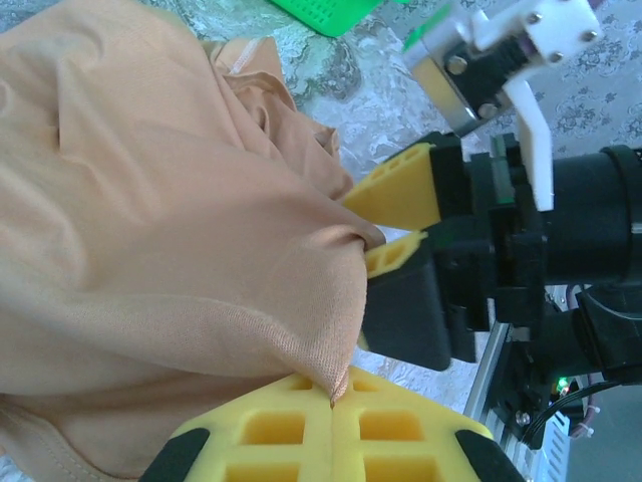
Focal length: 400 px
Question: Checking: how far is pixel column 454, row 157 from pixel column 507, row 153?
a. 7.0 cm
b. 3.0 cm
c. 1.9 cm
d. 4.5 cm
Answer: b. 3.0 cm

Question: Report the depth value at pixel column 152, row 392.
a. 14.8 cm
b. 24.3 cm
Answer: a. 14.8 cm

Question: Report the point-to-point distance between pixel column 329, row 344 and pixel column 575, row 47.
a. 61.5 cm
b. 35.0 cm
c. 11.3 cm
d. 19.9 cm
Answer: c. 11.3 cm

